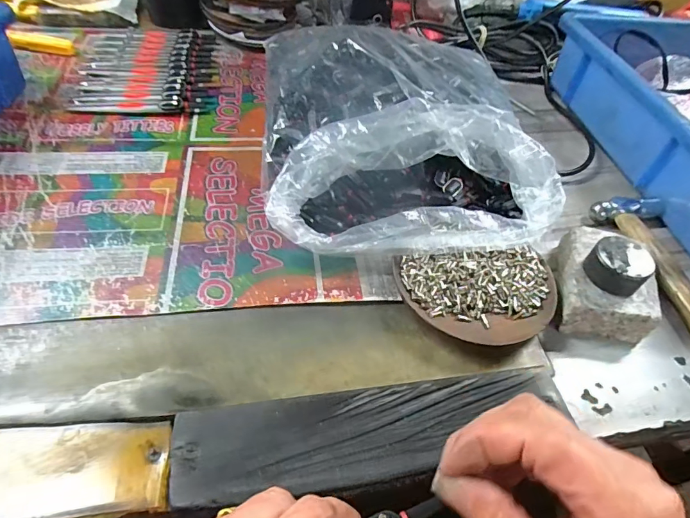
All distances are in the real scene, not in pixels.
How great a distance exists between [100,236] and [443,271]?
0.254 m

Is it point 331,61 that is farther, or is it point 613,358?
point 331,61

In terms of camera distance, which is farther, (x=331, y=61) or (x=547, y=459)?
(x=331, y=61)

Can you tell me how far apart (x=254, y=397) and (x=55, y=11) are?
1.744ft

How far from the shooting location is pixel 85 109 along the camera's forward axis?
421 mm

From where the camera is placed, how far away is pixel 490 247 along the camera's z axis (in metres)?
0.322

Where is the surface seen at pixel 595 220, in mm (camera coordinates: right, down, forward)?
(222, -34, 387)

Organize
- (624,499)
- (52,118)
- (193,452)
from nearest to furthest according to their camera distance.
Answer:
(624,499)
(193,452)
(52,118)

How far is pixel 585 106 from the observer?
0.474 metres

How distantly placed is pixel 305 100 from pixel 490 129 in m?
0.155

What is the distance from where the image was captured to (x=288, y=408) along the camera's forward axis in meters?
0.249

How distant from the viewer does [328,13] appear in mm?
581

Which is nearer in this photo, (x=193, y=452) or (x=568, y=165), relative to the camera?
(x=193, y=452)

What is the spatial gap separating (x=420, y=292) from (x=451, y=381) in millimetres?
64

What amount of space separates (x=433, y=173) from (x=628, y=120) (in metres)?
0.198

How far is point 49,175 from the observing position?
1.188ft

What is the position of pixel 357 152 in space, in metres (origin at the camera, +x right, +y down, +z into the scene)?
(0.010, -0.086, 0.352)

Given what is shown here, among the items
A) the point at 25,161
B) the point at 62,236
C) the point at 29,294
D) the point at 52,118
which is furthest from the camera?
the point at 52,118

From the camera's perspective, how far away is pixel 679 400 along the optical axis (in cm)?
28.5

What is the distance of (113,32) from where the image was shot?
1.699ft

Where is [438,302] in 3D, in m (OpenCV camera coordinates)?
(0.064, 0.030, 0.300)

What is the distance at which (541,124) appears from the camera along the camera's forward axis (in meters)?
0.489

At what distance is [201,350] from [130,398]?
1.84 inches
